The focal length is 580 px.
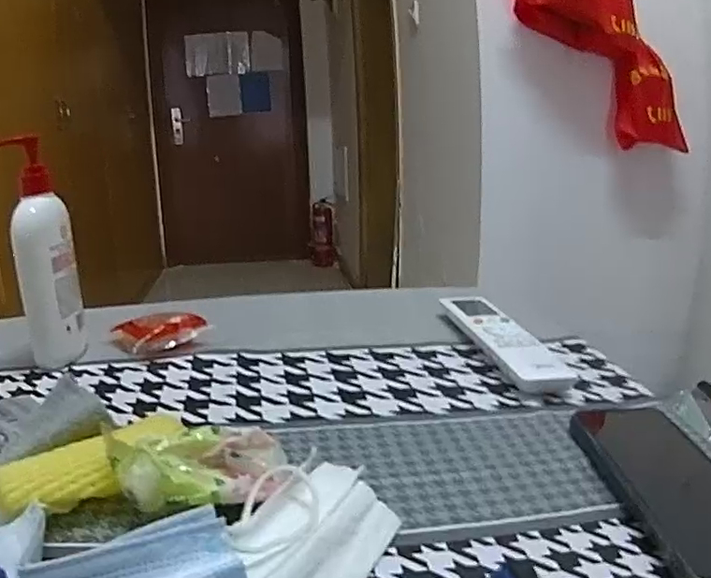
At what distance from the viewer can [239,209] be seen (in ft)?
12.83

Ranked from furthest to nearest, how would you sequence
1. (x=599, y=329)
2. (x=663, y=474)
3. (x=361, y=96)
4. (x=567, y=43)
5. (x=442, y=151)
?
(x=361, y=96) → (x=442, y=151) → (x=599, y=329) → (x=567, y=43) → (x=663, y=474)

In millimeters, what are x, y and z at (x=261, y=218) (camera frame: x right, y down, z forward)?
(-640, -499, 3959)

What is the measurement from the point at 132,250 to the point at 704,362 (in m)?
2.75

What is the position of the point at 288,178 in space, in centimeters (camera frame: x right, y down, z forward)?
(-44.0, -77.3, 392.1)

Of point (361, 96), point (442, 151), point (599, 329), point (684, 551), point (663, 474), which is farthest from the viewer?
point (361, 96)

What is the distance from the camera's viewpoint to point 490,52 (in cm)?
131.1

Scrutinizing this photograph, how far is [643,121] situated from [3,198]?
68.03 inches

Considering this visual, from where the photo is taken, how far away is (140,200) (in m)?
3.27

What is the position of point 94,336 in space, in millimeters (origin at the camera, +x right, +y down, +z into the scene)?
(-245, 40, 502)

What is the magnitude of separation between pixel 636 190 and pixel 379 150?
158.6cm

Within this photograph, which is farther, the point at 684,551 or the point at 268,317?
the point at 268,317

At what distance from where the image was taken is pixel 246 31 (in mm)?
3605

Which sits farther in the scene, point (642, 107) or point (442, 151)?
point (442, 151)

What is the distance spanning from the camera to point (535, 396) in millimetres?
397

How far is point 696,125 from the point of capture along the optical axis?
142.6 cm

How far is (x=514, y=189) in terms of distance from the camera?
140.6cm

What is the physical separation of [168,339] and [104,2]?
276.5 centimetres

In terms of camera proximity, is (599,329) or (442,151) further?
(442,151)

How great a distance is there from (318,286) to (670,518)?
3.19 meters

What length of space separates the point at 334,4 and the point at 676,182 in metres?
2.46

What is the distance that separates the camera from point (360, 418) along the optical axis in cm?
36.1

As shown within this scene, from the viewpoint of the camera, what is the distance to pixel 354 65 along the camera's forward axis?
110.71 inches
